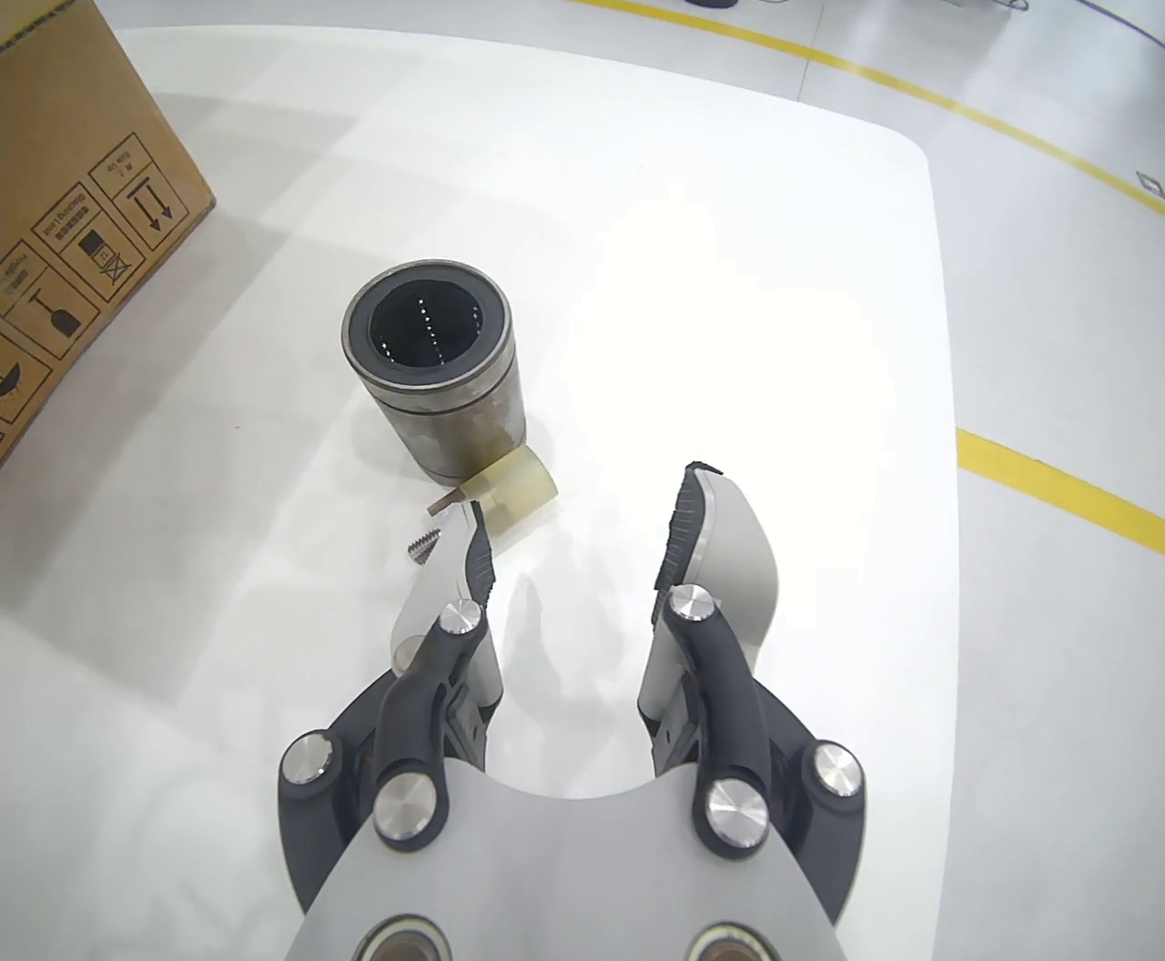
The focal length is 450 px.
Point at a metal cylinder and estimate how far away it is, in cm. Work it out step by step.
Pixel: (426, 328)
Edges: (388, 271), (509, 452)
Apparent size = √((509 − 388)² + (452 − 271)²) = 218 px
Physical size ≈ 7.5 cm
Distance = focal length × physical size ÷ apparent size = 450 × 7.5 ÷ 218 = 15.5 cm
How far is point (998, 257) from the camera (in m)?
1.156
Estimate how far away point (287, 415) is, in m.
0.198
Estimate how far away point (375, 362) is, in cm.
12.8
